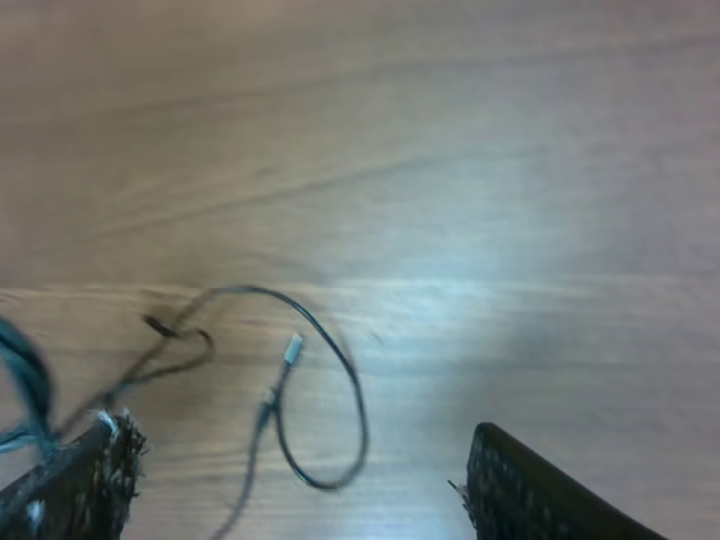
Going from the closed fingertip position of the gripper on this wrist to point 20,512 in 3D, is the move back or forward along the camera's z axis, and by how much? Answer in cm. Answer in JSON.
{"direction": "back", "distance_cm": 3.8}

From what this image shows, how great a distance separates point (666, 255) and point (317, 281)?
0.302 metres

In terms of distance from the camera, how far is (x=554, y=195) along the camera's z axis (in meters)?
0.450

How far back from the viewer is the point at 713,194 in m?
0.428

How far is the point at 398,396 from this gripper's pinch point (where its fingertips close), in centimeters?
37.5

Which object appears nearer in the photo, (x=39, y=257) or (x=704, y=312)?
(x=704, y=312)

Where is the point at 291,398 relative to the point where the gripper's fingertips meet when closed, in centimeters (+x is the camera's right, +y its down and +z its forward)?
(-5.8, 9.2, 38.2)

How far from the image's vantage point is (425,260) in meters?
0.465

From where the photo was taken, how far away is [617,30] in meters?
0.454

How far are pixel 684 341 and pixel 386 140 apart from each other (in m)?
0.308

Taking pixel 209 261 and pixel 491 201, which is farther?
pixel 209 261

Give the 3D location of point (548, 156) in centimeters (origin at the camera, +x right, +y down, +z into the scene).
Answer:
(16.7, -10.2, 45.4)

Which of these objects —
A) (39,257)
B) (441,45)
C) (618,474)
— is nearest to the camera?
(618,474)

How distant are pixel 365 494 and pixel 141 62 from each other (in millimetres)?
532

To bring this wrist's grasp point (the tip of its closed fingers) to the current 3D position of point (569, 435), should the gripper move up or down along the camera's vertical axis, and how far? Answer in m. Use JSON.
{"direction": "down", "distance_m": 0.106}

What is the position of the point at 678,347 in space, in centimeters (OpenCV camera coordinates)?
(25.7, 6.3, 42.1)

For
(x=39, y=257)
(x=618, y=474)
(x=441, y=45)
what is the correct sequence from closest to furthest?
(x=618, y=474)
(x=441, y=45)
(x=39, y=257)

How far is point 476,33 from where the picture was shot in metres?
0.477

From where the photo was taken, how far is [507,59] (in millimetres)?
469

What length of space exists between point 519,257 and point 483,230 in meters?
0.039

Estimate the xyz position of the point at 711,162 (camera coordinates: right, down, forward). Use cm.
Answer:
(28.9, -8.9, 43.0)

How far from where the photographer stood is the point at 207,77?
0.529 metres

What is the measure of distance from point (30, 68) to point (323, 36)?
1.284ft

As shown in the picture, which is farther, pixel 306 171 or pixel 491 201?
pixel 306 171

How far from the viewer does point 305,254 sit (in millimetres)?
487

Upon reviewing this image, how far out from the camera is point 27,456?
52.6 centimetres

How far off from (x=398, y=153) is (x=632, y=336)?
0.848 ft
